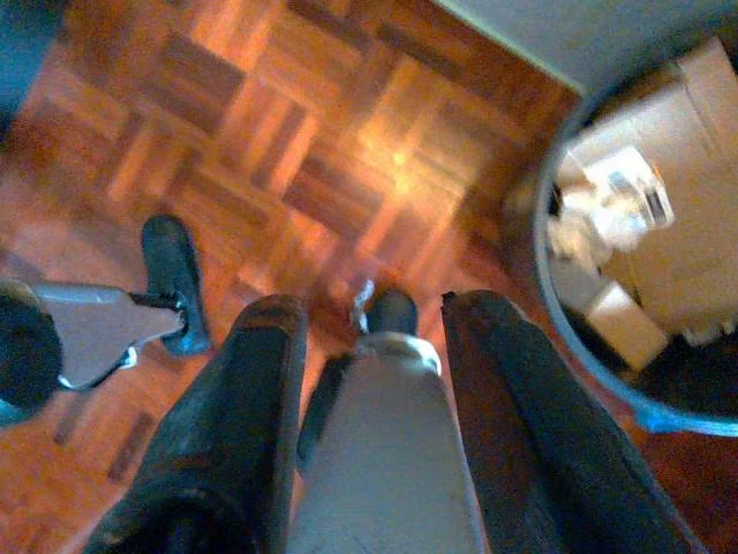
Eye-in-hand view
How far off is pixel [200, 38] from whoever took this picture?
643 millimetres
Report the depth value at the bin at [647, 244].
419 millimetres
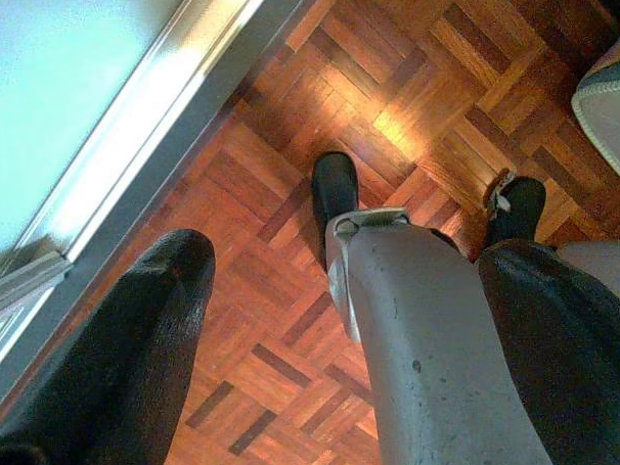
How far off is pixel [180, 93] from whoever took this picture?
502 millimetres
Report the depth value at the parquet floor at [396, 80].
607 millimetres
